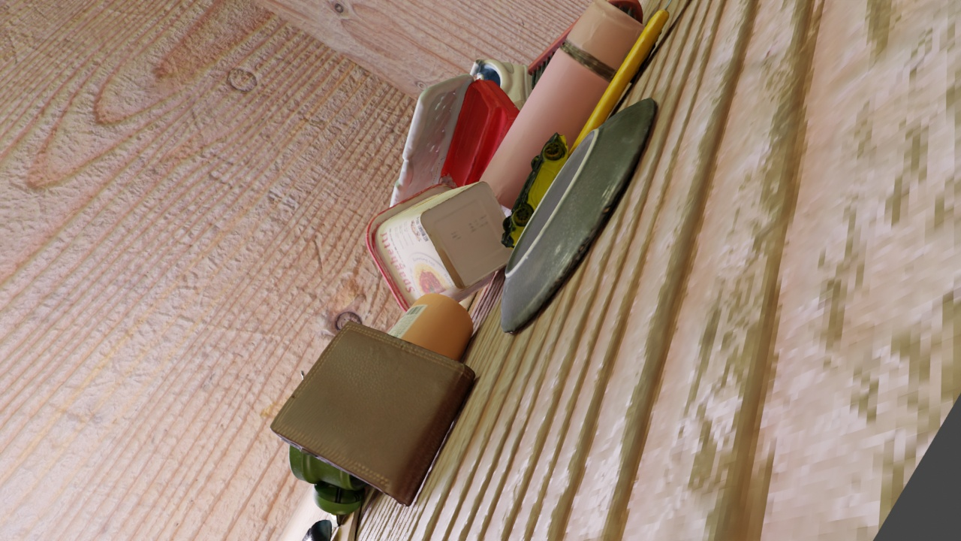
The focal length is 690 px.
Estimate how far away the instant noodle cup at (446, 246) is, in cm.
65.2
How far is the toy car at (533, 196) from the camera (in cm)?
57.2
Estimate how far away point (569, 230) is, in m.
0.443
